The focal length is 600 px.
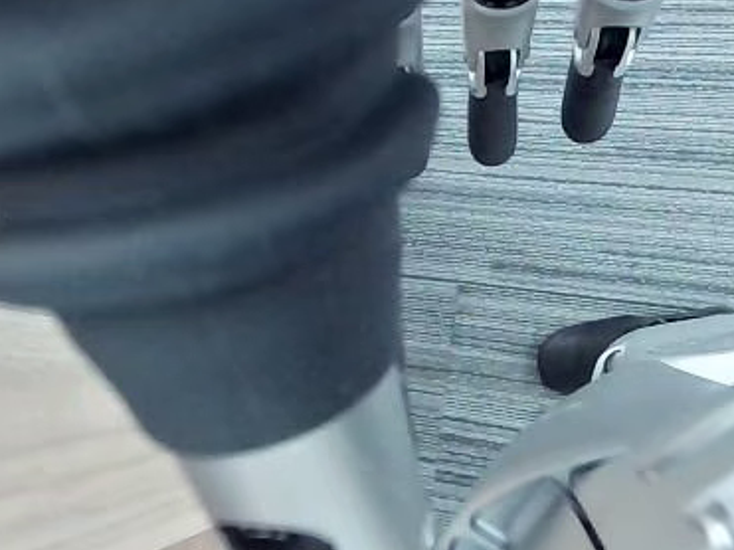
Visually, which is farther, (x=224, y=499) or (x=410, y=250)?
(x=410, y=250)

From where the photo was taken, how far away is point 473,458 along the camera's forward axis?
571mm

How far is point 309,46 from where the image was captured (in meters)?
0.046

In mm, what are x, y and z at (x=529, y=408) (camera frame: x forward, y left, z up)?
(564, -154, -128)

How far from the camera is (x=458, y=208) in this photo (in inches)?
24.19

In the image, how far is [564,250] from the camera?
578mm

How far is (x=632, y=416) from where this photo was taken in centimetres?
9.2

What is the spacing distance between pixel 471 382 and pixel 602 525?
50.2 centimetres

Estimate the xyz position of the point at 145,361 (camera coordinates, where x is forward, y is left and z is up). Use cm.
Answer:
(5.6, 2.0, -0.8)

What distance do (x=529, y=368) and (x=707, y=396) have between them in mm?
493

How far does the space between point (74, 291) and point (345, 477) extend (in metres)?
0.033

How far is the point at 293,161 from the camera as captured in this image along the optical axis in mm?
49

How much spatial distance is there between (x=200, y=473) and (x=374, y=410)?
0.065 feet

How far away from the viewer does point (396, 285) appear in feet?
0.219

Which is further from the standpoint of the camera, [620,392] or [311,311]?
[620,392]

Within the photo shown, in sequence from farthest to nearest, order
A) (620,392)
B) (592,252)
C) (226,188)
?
(592,252) > (620,392) > (226,188)

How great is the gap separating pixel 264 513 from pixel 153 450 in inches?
10.34

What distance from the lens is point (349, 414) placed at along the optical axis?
0.063m

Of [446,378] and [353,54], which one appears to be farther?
[446,378]

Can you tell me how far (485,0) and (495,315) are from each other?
468mm

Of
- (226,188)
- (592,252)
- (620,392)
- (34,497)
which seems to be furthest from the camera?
(592,252)

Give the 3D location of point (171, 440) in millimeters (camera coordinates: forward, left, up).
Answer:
(63, 20, -17)

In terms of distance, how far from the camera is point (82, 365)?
0.834 feet
